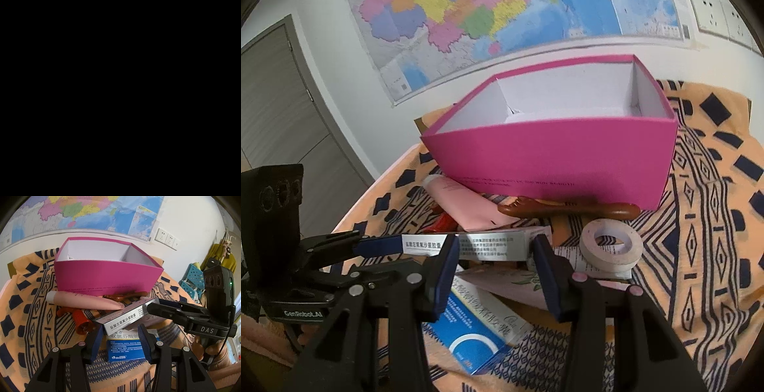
What depth does the camera see the white medicine box seen at x=123, y=319 at (inches)? Roughly is fine.
5
camera to the pink tube seen at x=84, y=301 distance pls
In inches, please. Roughly is fine.
7
How far does the open pink box seen at x=105, y=277 lie from the point of view of this shot (inches)? Roughly is fine.
8
Which one's further back, the surface at x=57, y=310 or the surface at x=123, y=345?
surface at x=57, y=310
distance the pink tube seen at x=84, y=301 and the open pink box seen at x=105, y=277
In inches, please. Roughly is fine.
3
Which object, the surface at x=138, y=303 or the surface at x=143, y=326, has more distance to the camera?
surface at x=138, y=303
